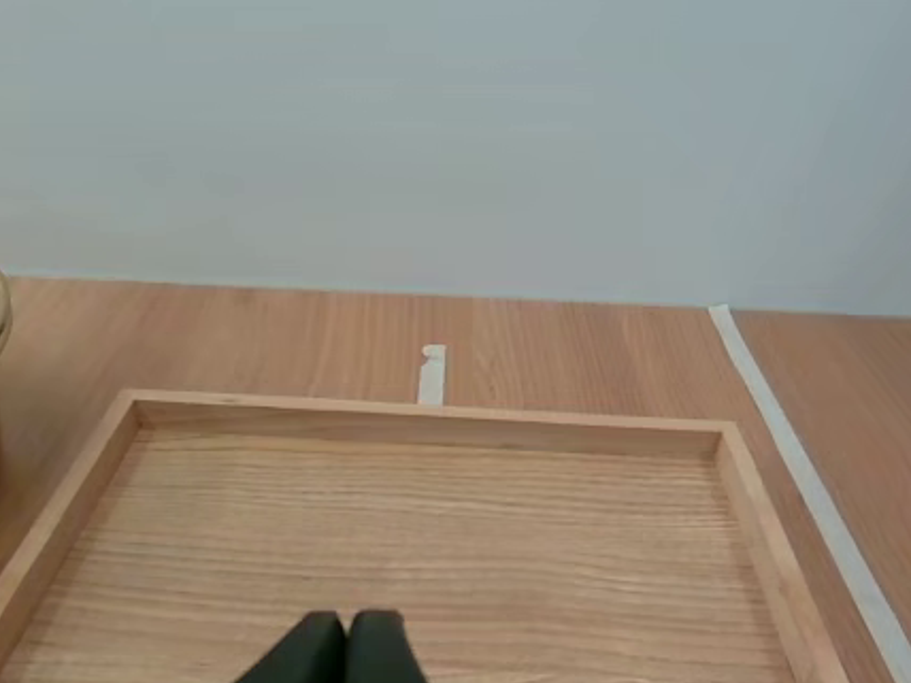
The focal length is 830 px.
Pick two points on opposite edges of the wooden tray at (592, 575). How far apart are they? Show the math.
Real size ≈ 26.0 cm
Edges: (1, 576), (820, 622)
Apparent size = √((820 − 1)² + (622 − 576)²) = 820 px
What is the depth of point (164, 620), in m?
0.268
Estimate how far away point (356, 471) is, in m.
0.334
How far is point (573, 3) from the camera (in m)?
0.391
